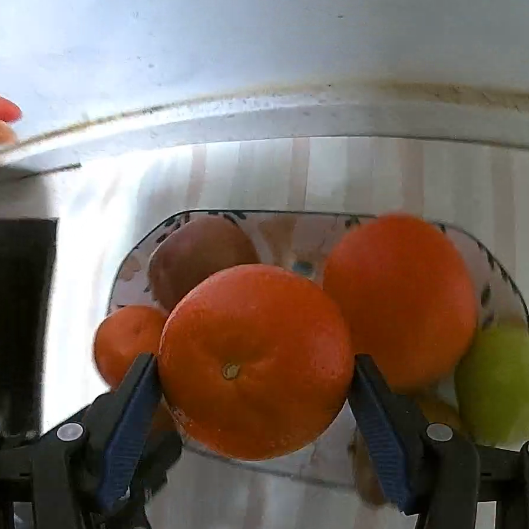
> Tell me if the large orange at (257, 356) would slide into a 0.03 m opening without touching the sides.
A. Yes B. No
B.
